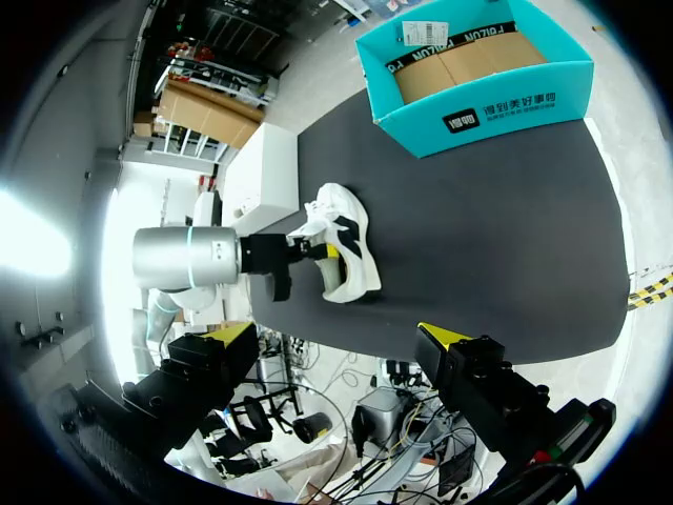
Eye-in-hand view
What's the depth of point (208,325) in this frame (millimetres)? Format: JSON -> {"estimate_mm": 3558}
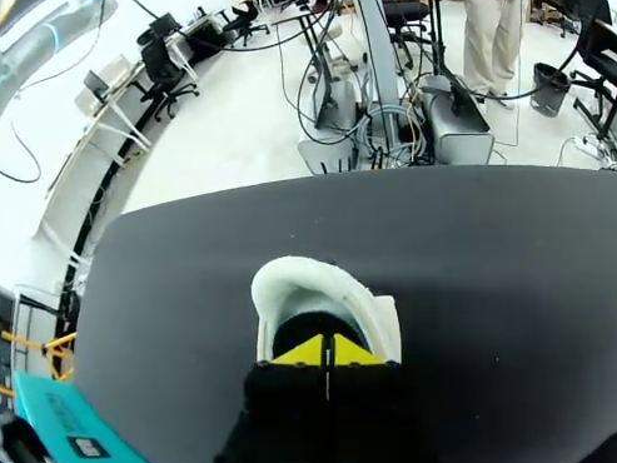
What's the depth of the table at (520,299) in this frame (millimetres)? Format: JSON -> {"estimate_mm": 167}
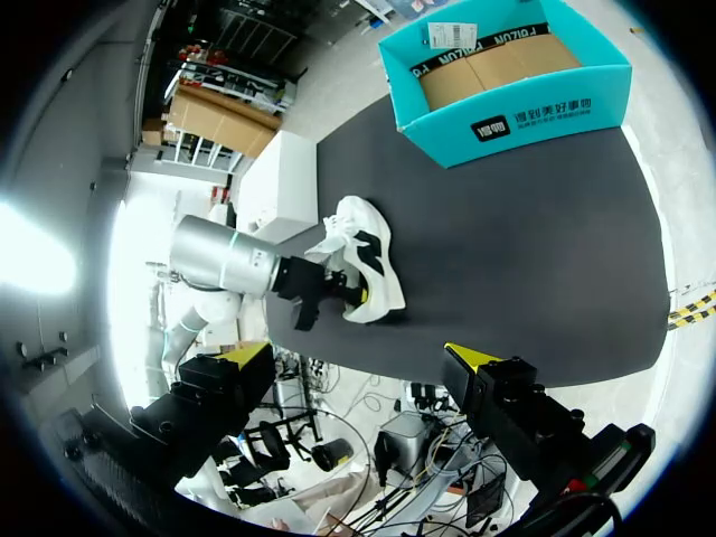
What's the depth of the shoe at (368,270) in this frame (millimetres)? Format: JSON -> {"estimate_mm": 434}
